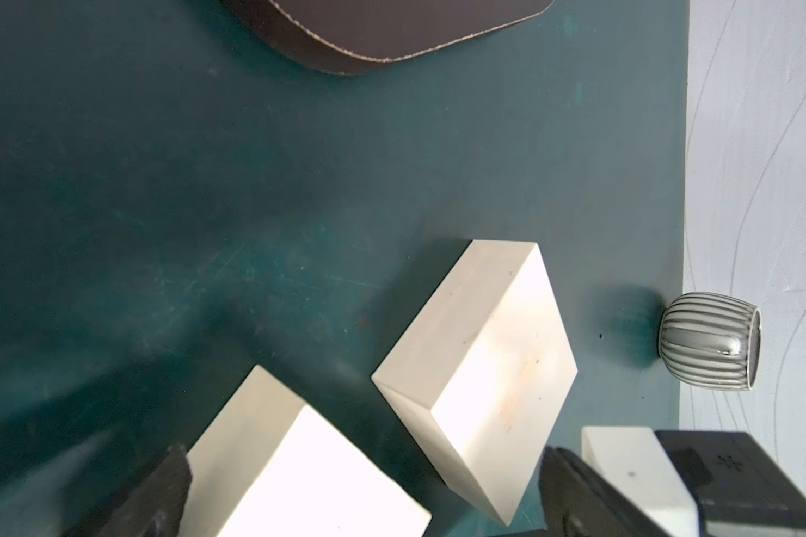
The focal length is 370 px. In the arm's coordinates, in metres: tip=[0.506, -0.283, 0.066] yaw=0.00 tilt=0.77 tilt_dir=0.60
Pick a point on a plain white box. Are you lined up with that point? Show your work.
Plain white box: at (472, 378)
Going straight down, the gripper lands at: (336, 447)
Error right in the image: about 0.064 m
Error up in the image: about 0.005 m
Image right, in the arm's axes = (cos(yaw), sin(yaw)) = (cos(0.00), sin(0.00)) = (1.000, 0.000)
Image up, in the arm's axes = (-sin(yaw), cos(yaw)) = (0.000, 1.000)
Move = error right * image right + error up * image up = 0.064 * (1.000, 0.000) + 0.005 * (0.000, 1.000) = (0.064, 0.005) m
New position = tip + move = (0.506, -0.283) + (0.064, 0.005) = (0.570, -0.278) m
Length of the move = sqrt(0.064^2 + 0.005^2) = 0.064 m
Lined up (within 0.02 m)? 0.064 >= 0.02, so no
